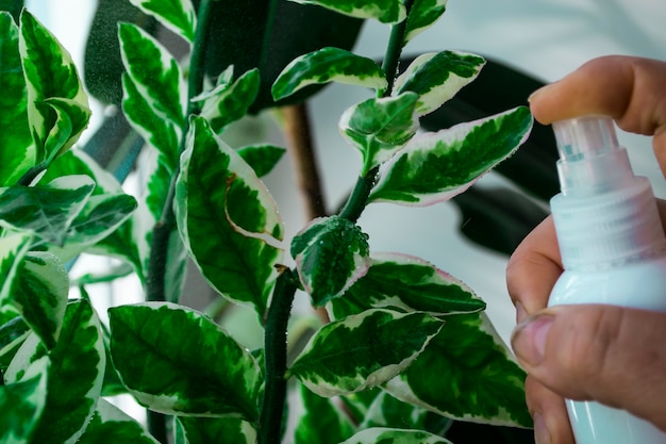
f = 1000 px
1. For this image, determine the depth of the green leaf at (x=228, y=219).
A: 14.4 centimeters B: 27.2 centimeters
B
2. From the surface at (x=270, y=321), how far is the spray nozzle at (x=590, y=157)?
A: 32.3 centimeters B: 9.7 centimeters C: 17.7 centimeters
B
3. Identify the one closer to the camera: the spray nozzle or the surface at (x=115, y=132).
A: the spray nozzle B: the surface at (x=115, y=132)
A
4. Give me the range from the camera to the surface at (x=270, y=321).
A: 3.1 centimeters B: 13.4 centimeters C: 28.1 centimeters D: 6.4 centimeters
C
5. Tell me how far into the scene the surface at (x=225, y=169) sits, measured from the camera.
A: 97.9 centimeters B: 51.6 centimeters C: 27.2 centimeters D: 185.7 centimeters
C
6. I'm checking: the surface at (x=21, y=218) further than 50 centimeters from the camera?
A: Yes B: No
B
